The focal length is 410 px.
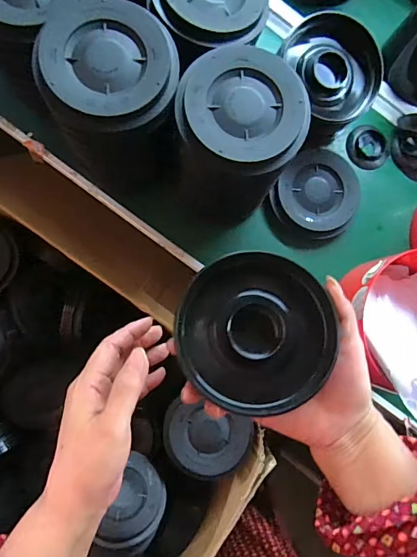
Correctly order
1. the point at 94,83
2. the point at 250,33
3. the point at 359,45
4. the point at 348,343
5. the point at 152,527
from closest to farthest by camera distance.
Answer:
the point at 348,343, the point at 94,83, the point at 250,33, the point at 359,45, the point at 152,527

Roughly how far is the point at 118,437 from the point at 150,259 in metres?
0.334

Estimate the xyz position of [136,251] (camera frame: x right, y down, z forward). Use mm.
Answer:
(-102, -38, 591)

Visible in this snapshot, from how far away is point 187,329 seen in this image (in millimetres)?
328

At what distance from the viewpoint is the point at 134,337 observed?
358mm

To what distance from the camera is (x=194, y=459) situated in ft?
1.829

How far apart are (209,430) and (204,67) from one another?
17.66 inches

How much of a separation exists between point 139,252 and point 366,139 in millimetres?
355

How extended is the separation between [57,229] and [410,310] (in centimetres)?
48.3

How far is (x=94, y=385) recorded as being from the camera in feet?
1.046

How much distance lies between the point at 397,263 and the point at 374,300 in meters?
0.095

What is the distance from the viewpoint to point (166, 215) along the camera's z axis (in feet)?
1.743

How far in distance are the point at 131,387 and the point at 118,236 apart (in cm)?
33.5

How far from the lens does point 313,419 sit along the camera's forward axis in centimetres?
33.1

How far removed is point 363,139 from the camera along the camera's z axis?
22.61 inches

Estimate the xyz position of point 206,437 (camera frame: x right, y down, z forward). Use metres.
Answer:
(-0.003, 0.219, 0.571)

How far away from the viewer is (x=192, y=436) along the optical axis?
56.9 centimetres

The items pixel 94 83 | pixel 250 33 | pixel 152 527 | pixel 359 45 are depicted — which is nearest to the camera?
pixel 94 83

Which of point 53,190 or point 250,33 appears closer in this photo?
point 250,33

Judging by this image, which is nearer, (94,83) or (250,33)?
(94,83)

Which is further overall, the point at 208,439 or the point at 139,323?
the point at 208,439

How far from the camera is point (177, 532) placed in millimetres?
656

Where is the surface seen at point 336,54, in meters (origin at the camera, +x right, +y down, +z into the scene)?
(0.150, -0.261, 0.484)
